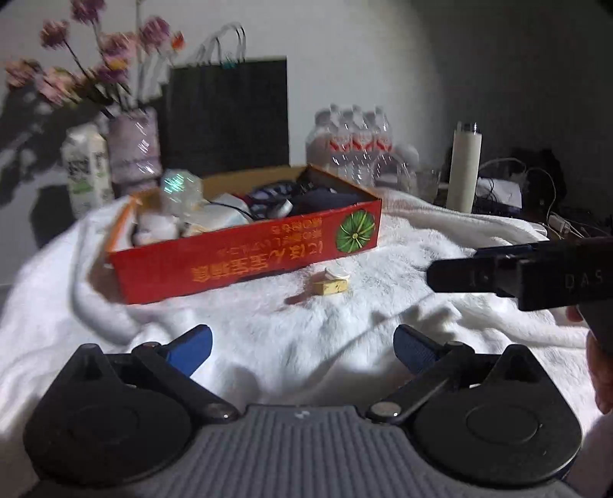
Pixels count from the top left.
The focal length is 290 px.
(1) Which is the more distant of the point at [383, 61] and the white towel at [307, 330]?
Solution: The point at [383, 61]
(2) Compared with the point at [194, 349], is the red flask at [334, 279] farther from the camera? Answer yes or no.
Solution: The camera can't see the red flask from here.
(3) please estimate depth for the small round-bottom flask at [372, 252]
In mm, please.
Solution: I can't spot any small round-bottom flask.
(4) Find the black paper bag. Give the pixel, then the depth in mm.
Solution: [226, 115], 512mm
(5) Of the point at [173, 58] and the red cardboard box at [245, 261], which has the smaller depth?
Solution: The red cardboard box at [245, 261]
